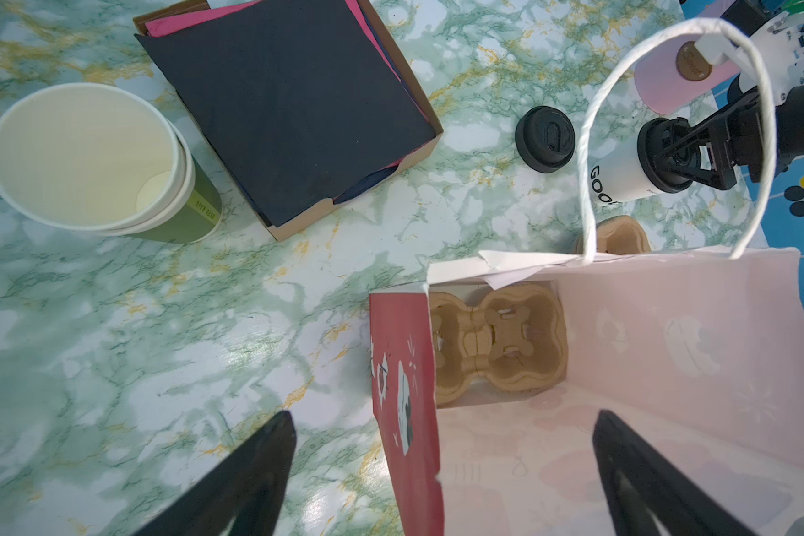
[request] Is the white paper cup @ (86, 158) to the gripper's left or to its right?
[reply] left
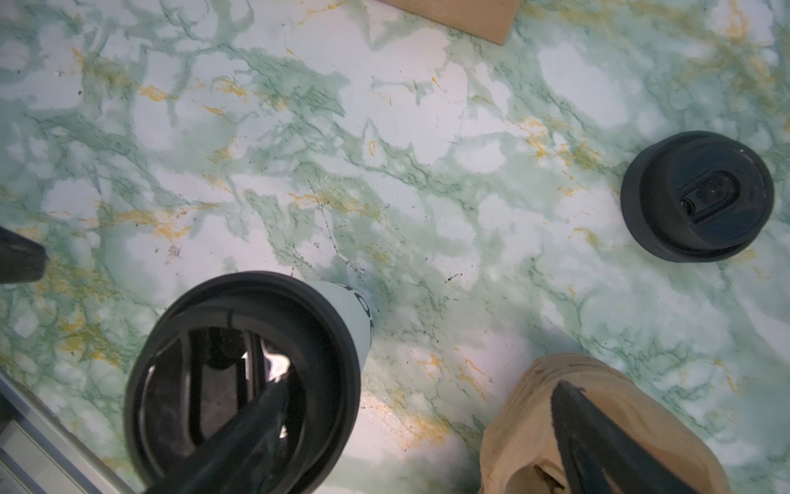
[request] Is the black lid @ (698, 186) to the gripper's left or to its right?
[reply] right
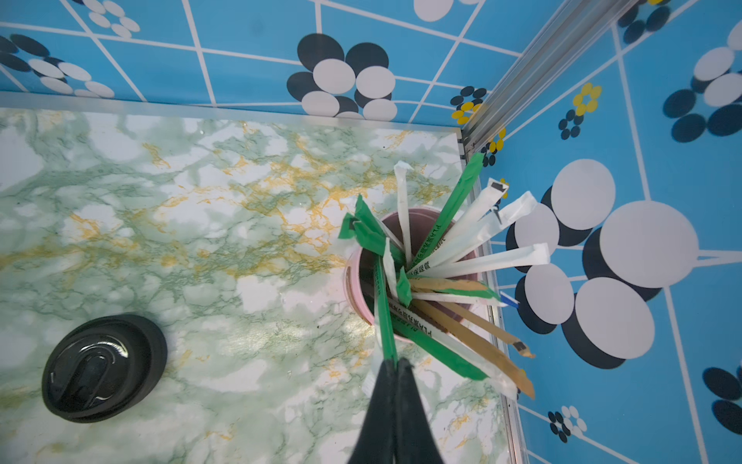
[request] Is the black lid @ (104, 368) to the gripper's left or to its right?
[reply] left
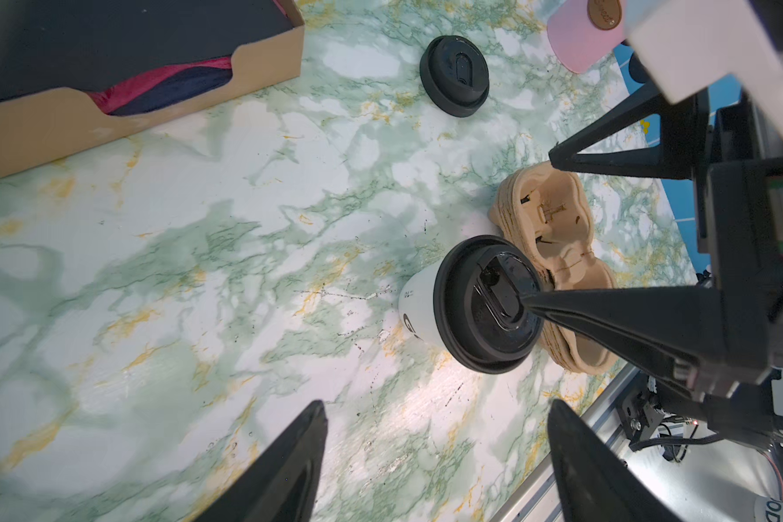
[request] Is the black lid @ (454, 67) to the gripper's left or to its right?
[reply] right
